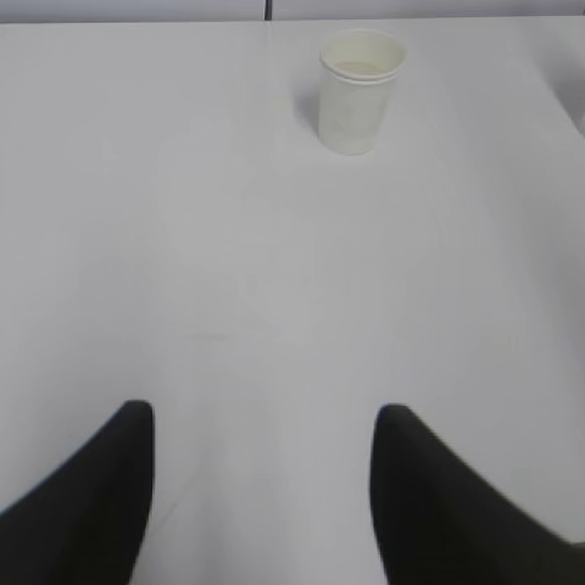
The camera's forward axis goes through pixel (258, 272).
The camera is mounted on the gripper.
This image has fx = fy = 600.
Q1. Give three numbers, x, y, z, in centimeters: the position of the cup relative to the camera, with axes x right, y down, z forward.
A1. (9.1, -18.6, 52.7)

